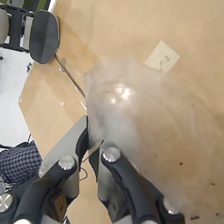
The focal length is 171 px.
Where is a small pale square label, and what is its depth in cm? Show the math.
Position in the image: (162, 57)
Edge pixels: (154, 68), (171, 48)
Size in pixels = √((171 - 154)² + (68 - 48)²) = 26 px
True size ≈ 1.7 cm
Distance = focal length · true size / size in pixels = 171 · 1.7 / 26 = 11.2 cm
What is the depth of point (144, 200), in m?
0.07
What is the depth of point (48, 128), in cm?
22.5
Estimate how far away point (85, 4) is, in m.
0.17
